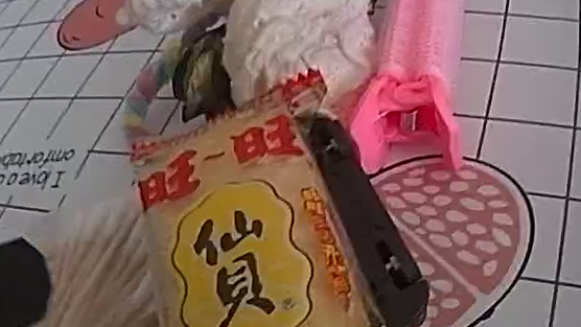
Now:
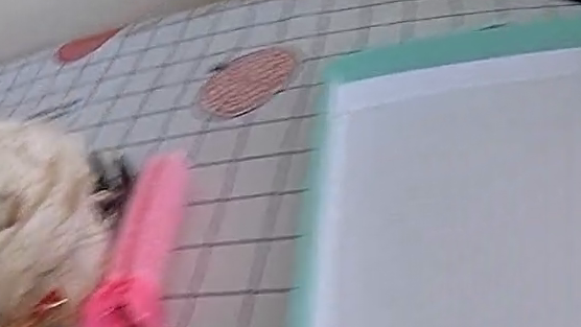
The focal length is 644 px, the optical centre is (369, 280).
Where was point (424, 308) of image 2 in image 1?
out of view
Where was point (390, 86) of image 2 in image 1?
out of view
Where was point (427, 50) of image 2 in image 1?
out of view
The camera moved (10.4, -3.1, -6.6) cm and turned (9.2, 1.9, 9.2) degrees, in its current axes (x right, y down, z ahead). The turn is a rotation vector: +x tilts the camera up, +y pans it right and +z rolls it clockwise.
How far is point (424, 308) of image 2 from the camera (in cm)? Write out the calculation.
In image 1: out of view, so can't triangulate
Estimated depth ≈ 24.2 cm
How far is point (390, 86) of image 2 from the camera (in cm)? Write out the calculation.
In image 1: out of view, so can't triangulate
Estimated depth ≈ 31.7 cm
